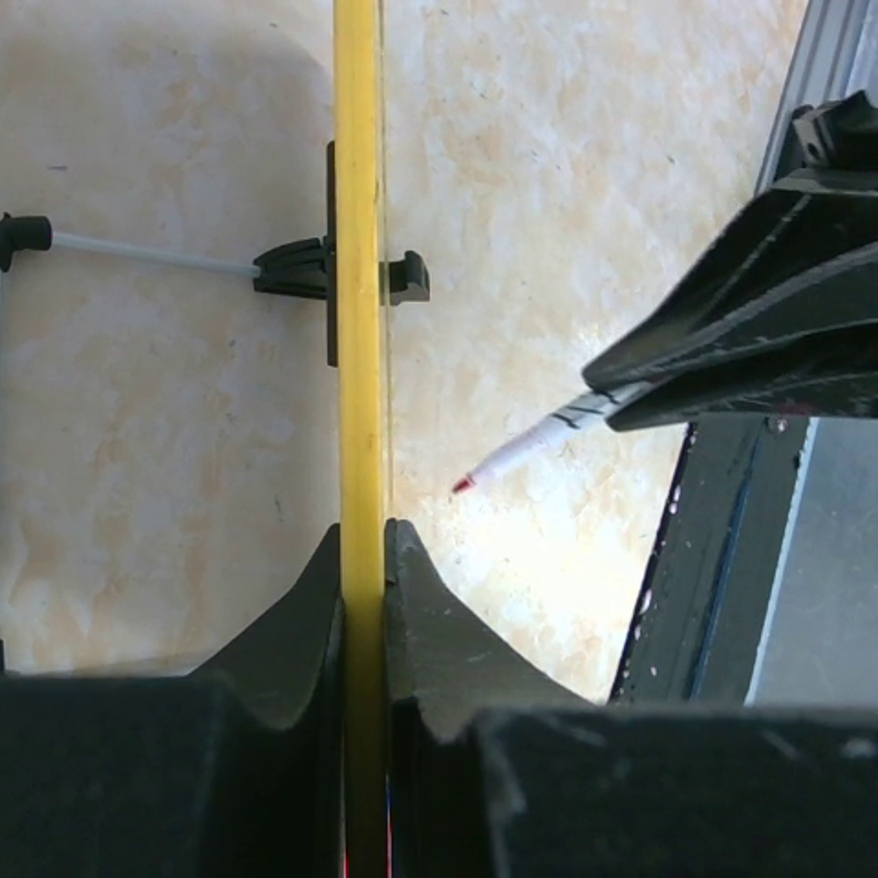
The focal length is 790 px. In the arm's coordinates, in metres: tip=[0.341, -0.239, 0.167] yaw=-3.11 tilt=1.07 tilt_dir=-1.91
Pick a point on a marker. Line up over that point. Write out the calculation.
Marker: pixel (597, 403)
Spot straight below the gripper: (130, 526)
Gap right in the picture: about 0.113 m
Gap up in the picture: about 0.039 m
Picture right, in the arm's axes = (cos(yaw), sin(yaw)) = (cos(-3.11), sin(-3.11)) = (-1.000, -0.032)
Picture up, in the arm's axes = (-sin(yaw), cos(yaw)) = (0.032, -1.000)
Move = gap right * picture right + gap up * picture up = 0.113 * (-1.000, -0.032) + 0.039 * (0.032, -1.000) = (-0.112, -0.043) m
Goal = tip + move = (0.341, -0.239) + (-0.112, -0.043) = (0.229, -0.282) m
Distance to move = sqrt((-0.112)^2 + (-0.043)^2) = 0.120 m
Lined up already (within 0.02 m)? 0.120 >= 0.02, so no
